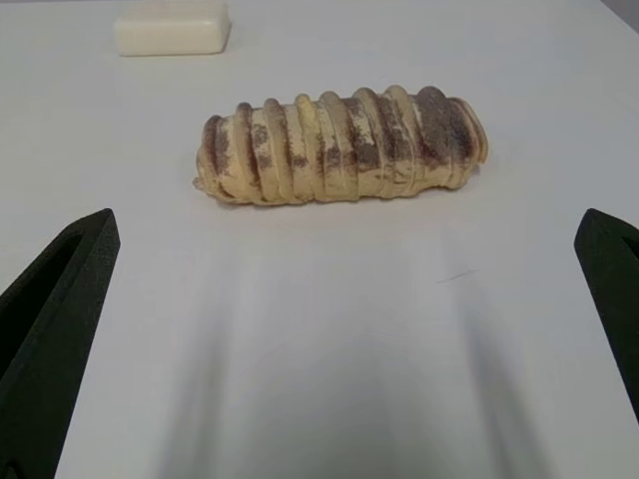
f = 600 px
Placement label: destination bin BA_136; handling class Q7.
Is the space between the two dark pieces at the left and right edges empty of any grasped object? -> Yes
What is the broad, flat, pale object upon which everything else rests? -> Table
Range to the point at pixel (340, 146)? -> 309 mm
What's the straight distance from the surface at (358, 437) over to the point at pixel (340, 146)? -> 149 mm
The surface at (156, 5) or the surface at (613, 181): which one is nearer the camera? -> the surface at (613, 181)
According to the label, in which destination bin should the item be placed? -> Bin BA_136
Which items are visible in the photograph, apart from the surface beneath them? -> Ribbed tan-and-brown cylinder, whitish block, black gripper fingers
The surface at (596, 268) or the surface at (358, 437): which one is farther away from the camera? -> the surface at (358, 437)
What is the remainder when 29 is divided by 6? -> The remainder is 5.
